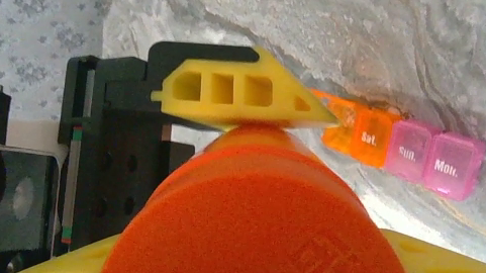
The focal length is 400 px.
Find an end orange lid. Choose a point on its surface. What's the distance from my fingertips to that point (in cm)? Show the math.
Where the fingertips would meet: at (252, 253), depth ~ 9.3 cm
End orange lid: at (254, 249), depth ~ 5.7 cm
Forward = object depth - fingertip depth = 5.7 - 9.3 = -3.6 cm
Right of the fingertips ~ 0.0 cm
Down from the fingertips ~ -1.5 cm
Distance = sqrt(forward**2 + right**2 + down**2) = sqrt((-3.6)**2 + 0.0**2 + (-1.5)**2) = 3.9 cm
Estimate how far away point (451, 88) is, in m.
0.268
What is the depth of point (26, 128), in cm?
13.7
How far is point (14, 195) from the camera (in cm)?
9.8
